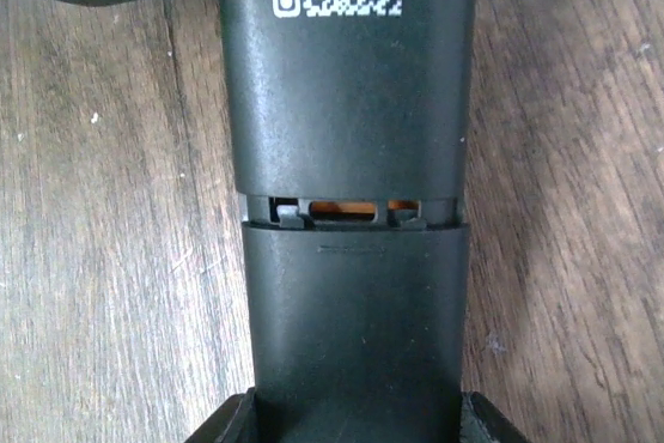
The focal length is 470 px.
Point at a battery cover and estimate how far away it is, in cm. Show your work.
Location: (349, 360)
Endpoints: (256, 377), (460, 378)
Apparent size = √((460 - 256)² + (378 - 377)²) = 204 px
Real size ≈ 3.8 cm
Distance from the camera = focal length · real size / apparent size = 470 · 3.8 / 204 = 8.8 cm
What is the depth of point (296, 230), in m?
0.078
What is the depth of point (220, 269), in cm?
12.1
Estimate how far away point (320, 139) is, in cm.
7.4
